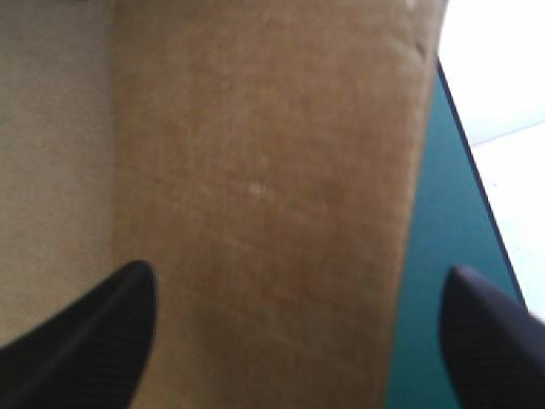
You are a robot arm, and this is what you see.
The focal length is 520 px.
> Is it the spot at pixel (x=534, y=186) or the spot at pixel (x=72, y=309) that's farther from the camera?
spot at pixel (x=534, y=186)
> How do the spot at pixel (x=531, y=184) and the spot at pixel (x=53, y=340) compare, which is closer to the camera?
spot at pixel (x=53, y=340)
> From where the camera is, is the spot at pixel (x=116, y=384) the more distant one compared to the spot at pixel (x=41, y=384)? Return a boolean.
true
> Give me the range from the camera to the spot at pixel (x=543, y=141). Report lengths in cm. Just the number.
30.5
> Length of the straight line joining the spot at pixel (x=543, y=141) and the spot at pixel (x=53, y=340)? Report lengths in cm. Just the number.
29.9
